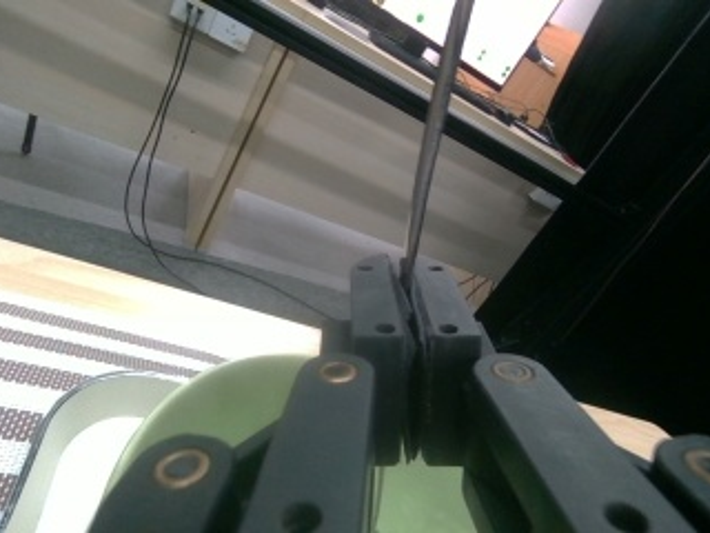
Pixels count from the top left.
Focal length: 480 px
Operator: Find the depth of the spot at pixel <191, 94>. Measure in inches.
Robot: 45.7 in
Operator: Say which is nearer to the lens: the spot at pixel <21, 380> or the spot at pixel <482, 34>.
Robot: The spot at pixel <21, 380>
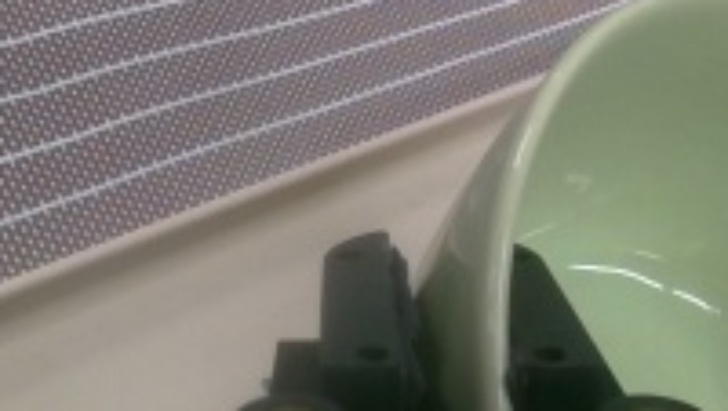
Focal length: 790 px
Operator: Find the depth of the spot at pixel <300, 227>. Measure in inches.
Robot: 7.4 in
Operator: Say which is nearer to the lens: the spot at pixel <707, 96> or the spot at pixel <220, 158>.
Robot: The spot at pixel <707, 96>
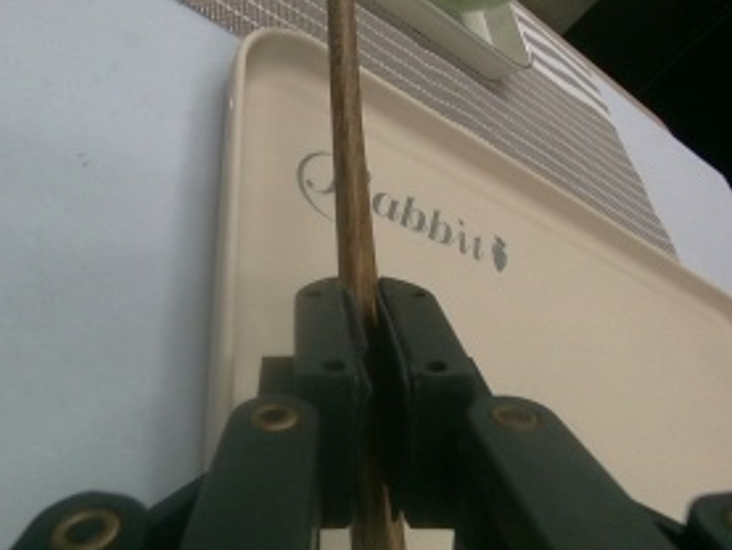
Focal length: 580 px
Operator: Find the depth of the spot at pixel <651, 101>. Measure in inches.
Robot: 56.8 in
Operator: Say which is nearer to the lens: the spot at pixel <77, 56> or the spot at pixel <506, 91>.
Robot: The spot at pixel <77, 56>
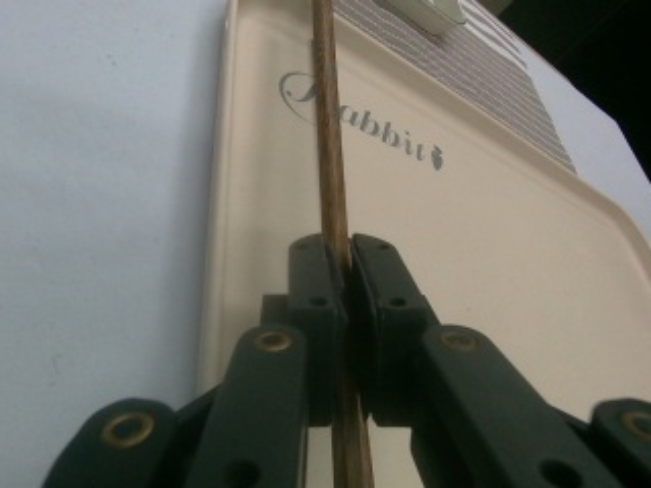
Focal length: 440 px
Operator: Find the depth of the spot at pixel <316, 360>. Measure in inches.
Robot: 3.0 in
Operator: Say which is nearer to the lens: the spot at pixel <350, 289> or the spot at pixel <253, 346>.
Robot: The spot at pixel <253, 346>
